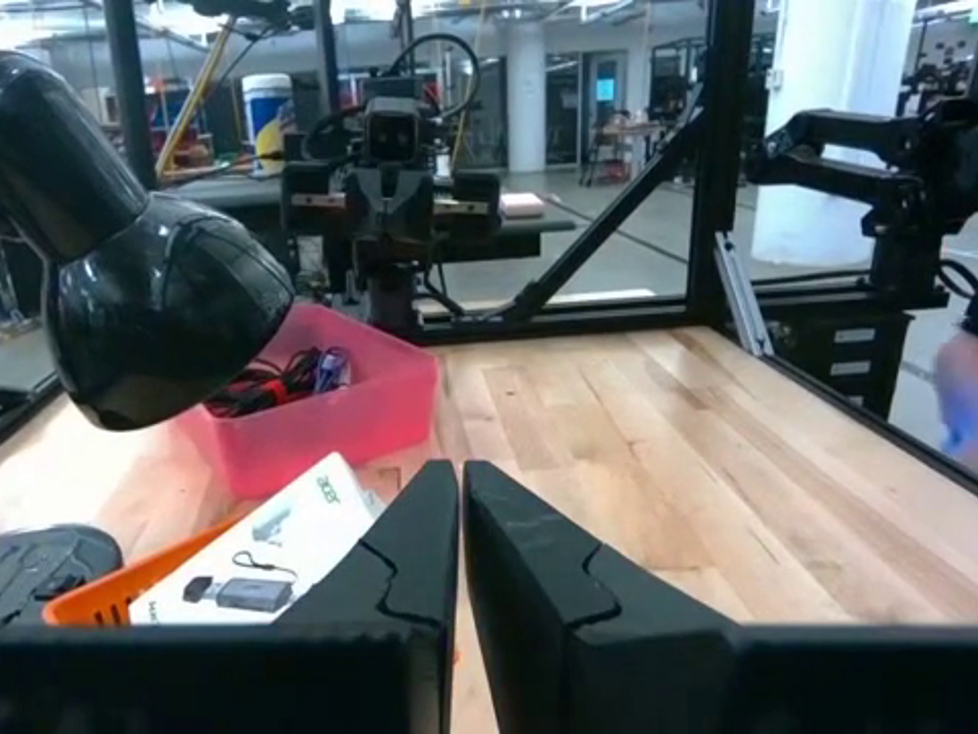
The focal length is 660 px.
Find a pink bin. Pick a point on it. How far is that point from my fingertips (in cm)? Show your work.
Where the fingertips would meet: pixel (460, 490), depth ≈ 11.0 cm
Pink bin: pixel (367, 418), depth ≈ 50.6 cm
Ahead = object depth − fingertip depth = 50.6 − 11.0 = 39.6 cm
Right of the fingertips ≈ -3.4 cm
Down from the fingertips ≈ 1.5 cm
Distance = √(ahead² + right² + down²) = √(39.6² + (-3.4)² + 1.5²) = 39.8 cm
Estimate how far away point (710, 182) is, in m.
0.70
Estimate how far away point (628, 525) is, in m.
0.40
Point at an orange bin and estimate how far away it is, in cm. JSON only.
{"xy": [96, 604], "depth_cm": 30.1}
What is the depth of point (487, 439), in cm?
51.9
